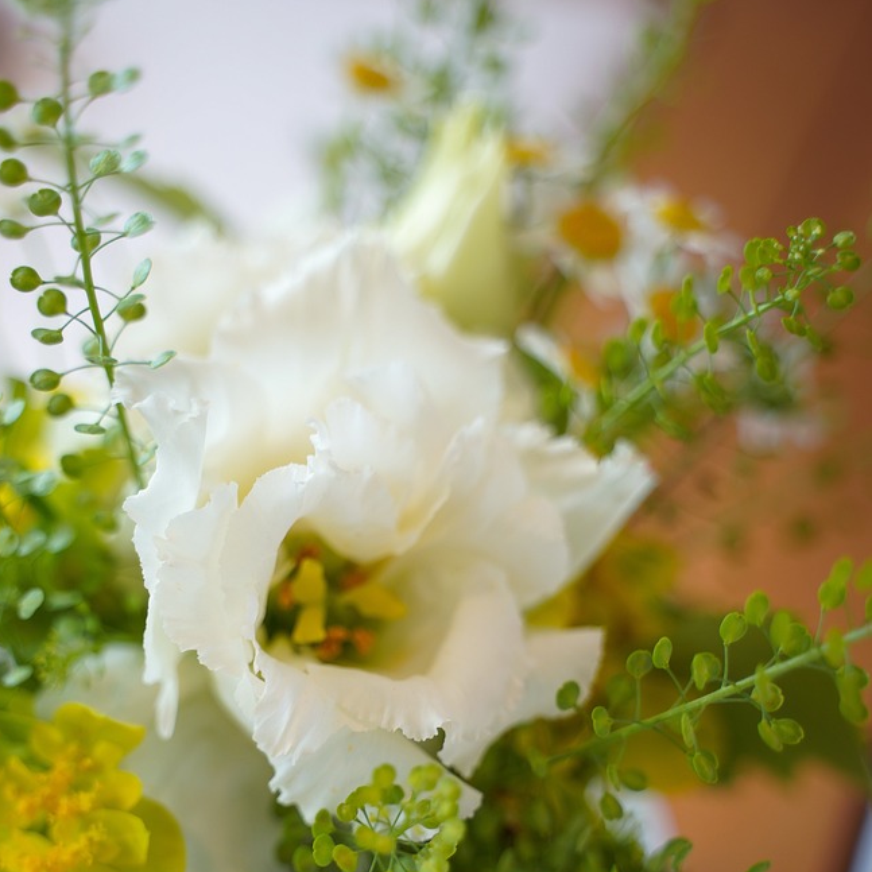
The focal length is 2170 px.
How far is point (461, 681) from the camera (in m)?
0.288
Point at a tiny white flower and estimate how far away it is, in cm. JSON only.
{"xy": [361, 528], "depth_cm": 29.7}
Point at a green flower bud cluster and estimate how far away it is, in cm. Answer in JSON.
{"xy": [382, 841], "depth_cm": 27.9}
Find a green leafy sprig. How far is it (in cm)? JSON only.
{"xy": [74, 173], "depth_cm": 28.4}
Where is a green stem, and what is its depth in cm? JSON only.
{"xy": [82, 237], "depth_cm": 27.7}
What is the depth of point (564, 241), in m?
0.387
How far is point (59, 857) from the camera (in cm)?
29.7
